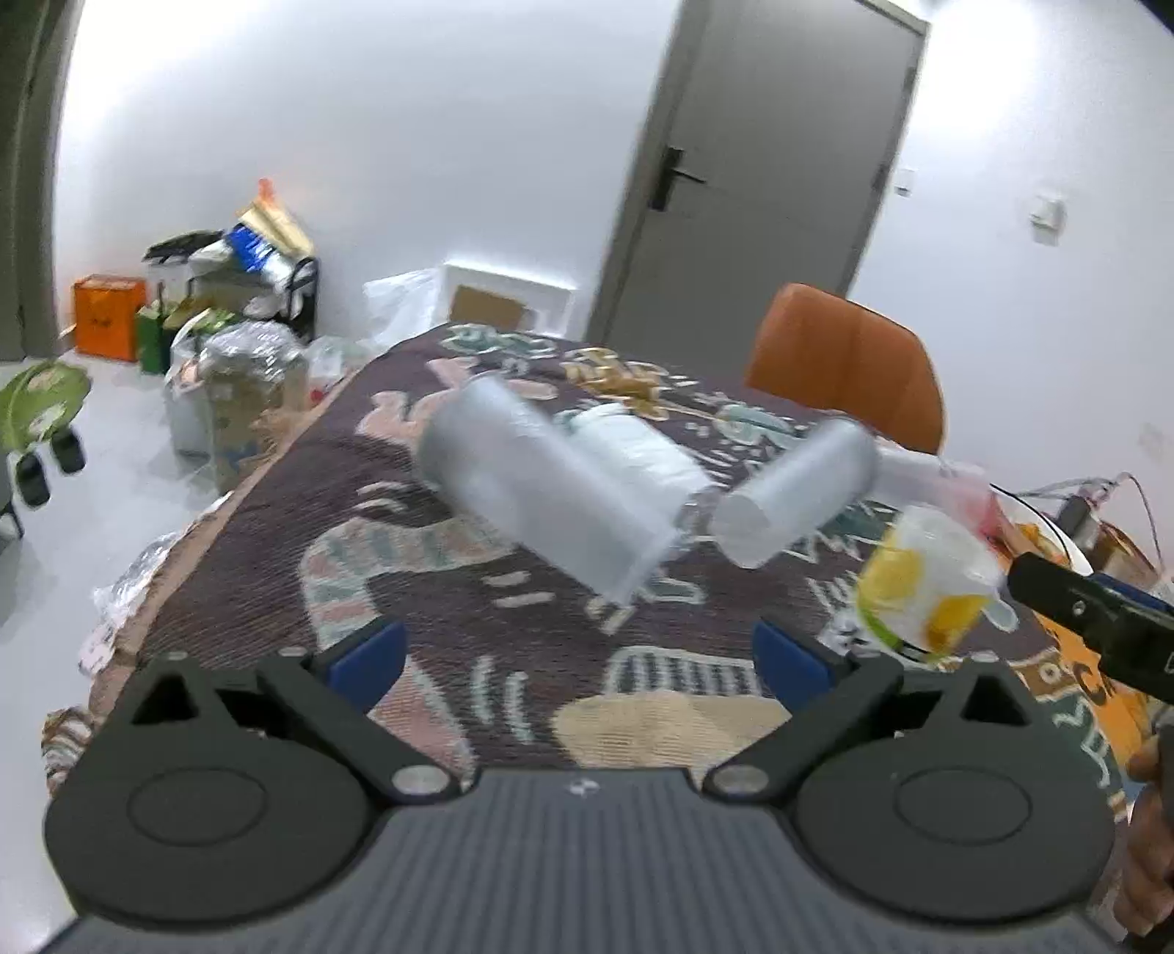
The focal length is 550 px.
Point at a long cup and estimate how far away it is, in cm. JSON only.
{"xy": [491, 455], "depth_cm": 30.3}
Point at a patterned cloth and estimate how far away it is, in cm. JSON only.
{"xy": [523, 667], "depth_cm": 25.3}
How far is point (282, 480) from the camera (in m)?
0.31
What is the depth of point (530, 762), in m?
0.21
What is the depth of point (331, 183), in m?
1.49
